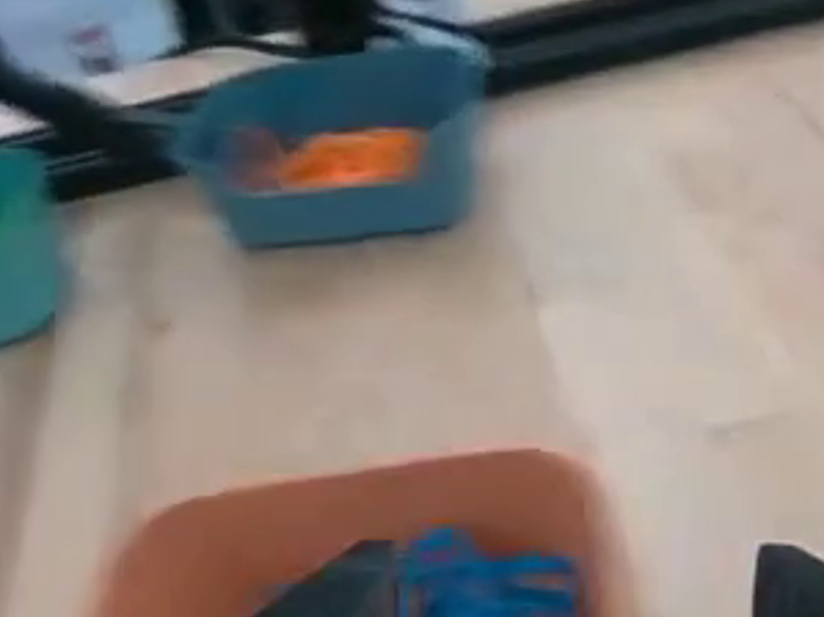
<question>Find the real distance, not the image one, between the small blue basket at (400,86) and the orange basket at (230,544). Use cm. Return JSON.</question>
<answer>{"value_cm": 30.6}</answer>
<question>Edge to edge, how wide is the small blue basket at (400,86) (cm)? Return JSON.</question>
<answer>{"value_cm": 14.8}</answer>
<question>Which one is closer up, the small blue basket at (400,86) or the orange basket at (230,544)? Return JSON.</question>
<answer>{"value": "orange basket"}</answer>
